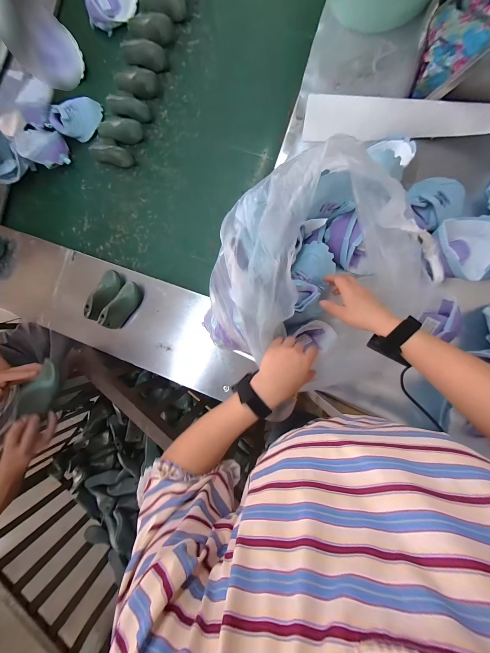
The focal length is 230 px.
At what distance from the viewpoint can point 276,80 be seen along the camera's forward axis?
0.60 m

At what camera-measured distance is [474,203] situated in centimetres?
51.0

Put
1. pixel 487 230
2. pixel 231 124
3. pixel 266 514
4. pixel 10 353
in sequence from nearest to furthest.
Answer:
pixel 266 514 → pixel 487 230 → pixel 231 124 → pixel 10 353

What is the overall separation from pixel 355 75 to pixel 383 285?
0.53m

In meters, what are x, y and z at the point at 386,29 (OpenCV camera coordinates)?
(0.324, -0.681, 0.532)

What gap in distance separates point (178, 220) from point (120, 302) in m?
0.27

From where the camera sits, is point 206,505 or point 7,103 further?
point 7,103

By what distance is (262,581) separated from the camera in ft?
0.55

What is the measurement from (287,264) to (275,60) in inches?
25.11

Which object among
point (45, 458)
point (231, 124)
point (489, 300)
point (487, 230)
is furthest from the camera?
point (45, 458)

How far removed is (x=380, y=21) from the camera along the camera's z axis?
52.3 cm

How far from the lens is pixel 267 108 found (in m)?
0.60

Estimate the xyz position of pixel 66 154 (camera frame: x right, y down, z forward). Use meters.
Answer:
(-0.520, -0.502, 0.677)

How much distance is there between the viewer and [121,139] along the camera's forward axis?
0.65 metres

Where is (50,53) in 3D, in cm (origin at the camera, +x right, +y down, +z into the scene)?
(-56.2, -78.9, 67.1)

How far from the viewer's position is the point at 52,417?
52.4 centimetres

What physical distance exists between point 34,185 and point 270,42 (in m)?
0.79

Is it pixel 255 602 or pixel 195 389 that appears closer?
pixel 255 602

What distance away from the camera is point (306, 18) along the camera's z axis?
1.877ft

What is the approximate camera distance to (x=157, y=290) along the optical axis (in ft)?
2.06

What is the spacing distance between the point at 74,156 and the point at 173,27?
440 millimetres

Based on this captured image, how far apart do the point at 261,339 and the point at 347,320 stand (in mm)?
141

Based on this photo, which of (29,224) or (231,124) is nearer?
(231,124)
